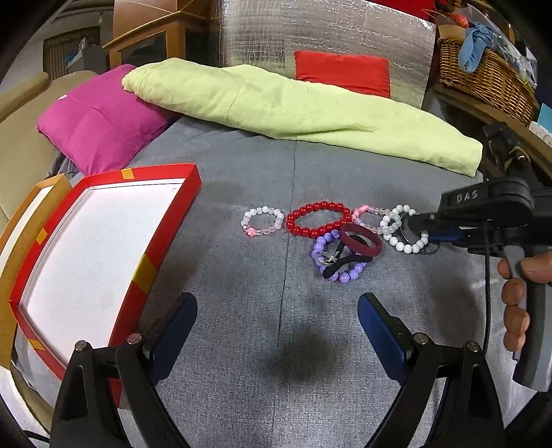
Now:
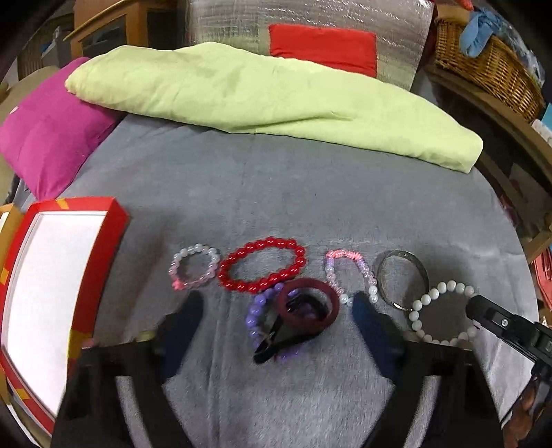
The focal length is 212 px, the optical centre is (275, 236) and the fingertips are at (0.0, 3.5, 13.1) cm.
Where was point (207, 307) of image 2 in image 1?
[277, 247]
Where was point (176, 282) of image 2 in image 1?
[249, 230]
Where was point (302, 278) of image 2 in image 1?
[354, 224]
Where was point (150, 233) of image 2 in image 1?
[218, 199]
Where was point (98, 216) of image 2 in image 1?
[171, 184]
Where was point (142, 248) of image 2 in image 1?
[212, 208]
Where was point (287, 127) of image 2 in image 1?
[322, 136]
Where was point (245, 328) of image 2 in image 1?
[311, 260]
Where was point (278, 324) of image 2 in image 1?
[339, 251]
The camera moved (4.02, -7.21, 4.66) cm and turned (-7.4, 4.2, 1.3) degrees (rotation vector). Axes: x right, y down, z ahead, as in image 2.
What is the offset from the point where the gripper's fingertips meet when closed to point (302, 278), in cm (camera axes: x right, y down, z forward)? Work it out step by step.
Match in image 1: (354, 224)
Lens distortion: small
Corrected for the turn = (354, 224) rotated by (7.4, -4.2, -1.3) degrees = (337, 195)
Shift in y = 195 - 278 = -83 px
Pixels from centre = 195 - 236 = -41 px
Depth = (focal length * move down - pixels from centre * move ahead) / shift = (212 * (-7.21) - (-41) * 4.66) / (-83) = (-1528.52 - (-191.06)) / (-83) = -1337.46 / (-83) = 16.1 cm
Right of the camera = (x - centre x) * depth / focal length = (302 - 275) * 16.1 / 212 = 2.1 cm
Down from the camera = (y - centre y) * depth / focal length = (278 - 236) * 16.1 / 212 = 3.2 cm
Offset = (right, down, depth) - fingertips = (2.1, 3.2, 16.1) - (0.0, 3.5, 13.1) = (2.1, -0.3, 3.0) cm
Between the fingers? no
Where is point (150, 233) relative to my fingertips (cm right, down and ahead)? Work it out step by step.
Match in image 1: (218, 199)
Lens distortion: large, but it mostly cancels out here
Corrected for the turn = (218, 199) rotated by (7.4, -4.2, -1.3) degrees = (198, 170)
Shift in y = 170 - 233 = -63 px
Pixels from centre = 170 - 236 = -66 px
Depth = (focal length * move down - pixels from centre * move ahead) / shift = (212 * (-7.21) - (-66) * 4.66) / (-63) = (-1528.52 - (-307.56)) / (-63) = -1220.96 / (-63) = 19.4 cm
Right of the camera: about -13.1 cm
Down from the camera: about -0.4 cm
Offset = (right, down, depth) - fingertips = (-13.1, -0.4, 19.4) - (0.0, 3.5, 13.1) = (-13.1, -3.9, 6.3) cm
Between the fingers? no
